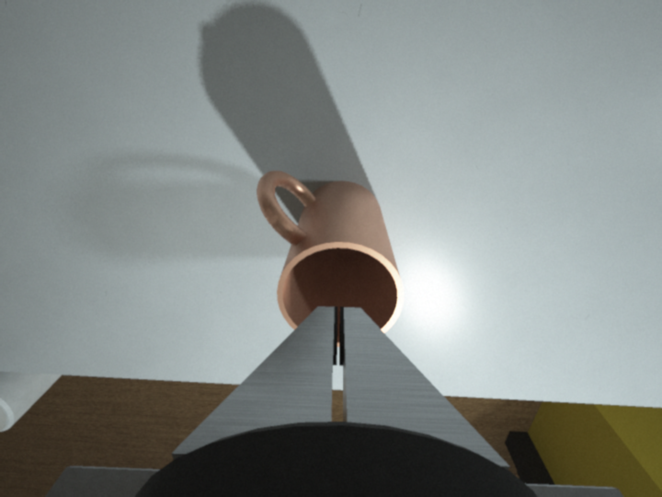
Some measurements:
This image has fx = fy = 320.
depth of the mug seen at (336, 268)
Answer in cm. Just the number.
25.5
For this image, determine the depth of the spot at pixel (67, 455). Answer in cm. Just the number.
178.5
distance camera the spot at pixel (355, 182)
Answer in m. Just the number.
0.251
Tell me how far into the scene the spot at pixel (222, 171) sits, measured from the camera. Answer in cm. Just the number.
25.1
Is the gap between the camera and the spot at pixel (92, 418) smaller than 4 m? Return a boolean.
true
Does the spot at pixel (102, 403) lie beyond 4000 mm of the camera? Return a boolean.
false
